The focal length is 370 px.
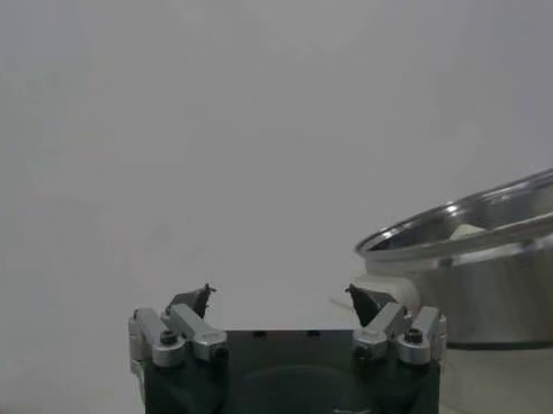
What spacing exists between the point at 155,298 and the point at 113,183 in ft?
0.642

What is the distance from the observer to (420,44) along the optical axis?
657 millimetres

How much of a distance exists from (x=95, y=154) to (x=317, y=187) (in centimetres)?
36.2

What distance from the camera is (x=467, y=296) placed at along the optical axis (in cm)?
24.0

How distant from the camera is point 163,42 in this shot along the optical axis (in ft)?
1.936

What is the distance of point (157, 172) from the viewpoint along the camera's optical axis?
0.587 m

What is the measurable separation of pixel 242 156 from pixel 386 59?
0.303m

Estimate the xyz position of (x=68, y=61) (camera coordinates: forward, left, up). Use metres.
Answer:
(0.568, 0.330, 0.230)

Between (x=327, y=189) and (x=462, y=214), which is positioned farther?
(x=327, y=189)

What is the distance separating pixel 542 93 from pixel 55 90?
84.5cm

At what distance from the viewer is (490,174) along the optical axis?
67.4cm

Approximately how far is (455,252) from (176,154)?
46.1 cm

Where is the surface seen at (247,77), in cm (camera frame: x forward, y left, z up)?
(60.9, 4.9, 21.4)

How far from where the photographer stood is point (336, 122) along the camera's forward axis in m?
0.631

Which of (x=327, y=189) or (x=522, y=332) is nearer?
(x=522, y=332)

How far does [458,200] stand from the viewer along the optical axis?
447 millimetres

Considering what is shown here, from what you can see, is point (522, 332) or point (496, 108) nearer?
point (522, 332)

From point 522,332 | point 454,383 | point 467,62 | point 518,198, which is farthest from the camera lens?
point 467,62

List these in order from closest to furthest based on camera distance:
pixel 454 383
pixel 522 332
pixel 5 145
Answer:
1. pixel 522 332
2. pixel 454 383
3. pixel 5 145

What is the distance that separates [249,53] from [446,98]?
1.162 ft

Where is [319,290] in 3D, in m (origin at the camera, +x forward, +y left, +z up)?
(0.624, -0.071, -0.140)

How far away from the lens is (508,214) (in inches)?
16.89

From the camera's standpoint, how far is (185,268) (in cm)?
59.3
